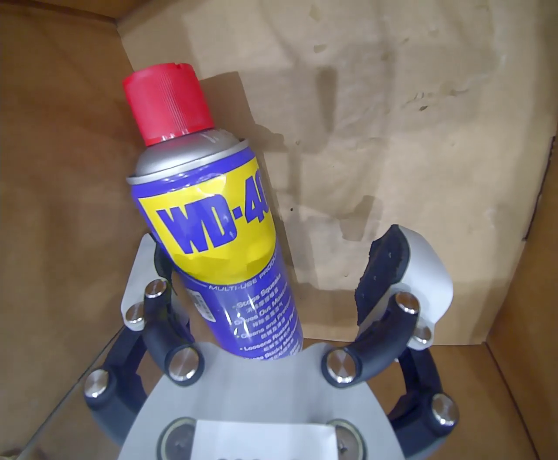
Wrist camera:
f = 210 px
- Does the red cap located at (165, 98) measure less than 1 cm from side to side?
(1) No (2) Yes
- 1
